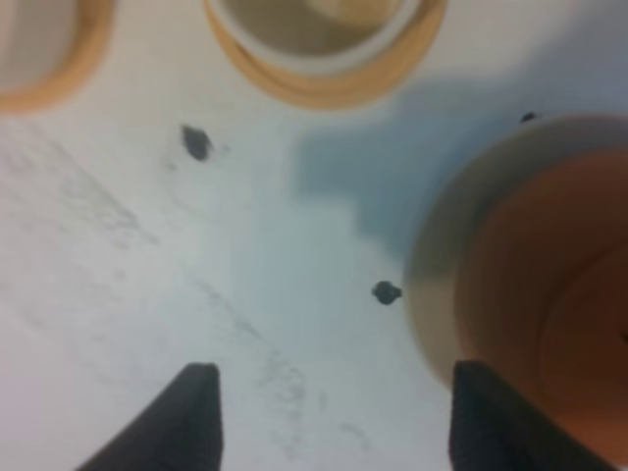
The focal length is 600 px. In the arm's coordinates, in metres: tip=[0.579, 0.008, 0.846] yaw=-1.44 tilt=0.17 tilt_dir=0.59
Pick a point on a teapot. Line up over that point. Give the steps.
Teapot: at (559, 294)
Where the gripper would land: (333, 264)
Error right in the image ≈ 0.054 m
Error up in the image ≈ 0.012 m (measured parallel to the ground, though from here the point appears below the landing spot)
Image right, in the arm's axes = (cos(yaw), sin(yaw)) = (cos(-1.44), sin(-1.44)) = (0.130, -0.991)
Image up, in the arm's axes = (-sin(yaw), cos(yaw)) = (0.991, 0.130)
Move = error right × image right + error up × image up = 0.054 × (0.130, -0.991) + 0.012 × (0.991, 0.130) = (0.019, -0.052) m
Goal = tip + move = (0.579, 0.008) + (0.019, -0.052) = (0.598, -0.044) m
Length of the move = √(0.019² + (-0.052)²) = 0.055 m
Lined up to begin with (within 0.02 m)? 0.055 ≥ 0.02, so no
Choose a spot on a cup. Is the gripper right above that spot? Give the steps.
Cup: at (324, 25)
Where the gripper would land: (333, 264)
Error right in the image ≈ -0.004 m
Error up in the image ≈ 0.076 m
Image right, in the arm's axes = (cos(yaw), sin(yaw)) = (cos(-1.44), sin(-1.44)) = (0.130, -0.991)
Image up, in the arm's axes = (-sin(yaw), cos(yaw)) = (0.991, 0.130)
Move = error right × image right + error up × image up = -0.004 × (0.130, -0.991) + 0.076 × (0.991, 0.130) = (0.075, 0.014) m
Goal = tip + move = (0.579, 0.008) + (0.075, 0.014) = (0.654, 0.022) m
Length of the move = √(0.075² + 0.014²) = 0.076 m
Lined up (within 0.02 m)? 0.076 ≥ 0.02, so no
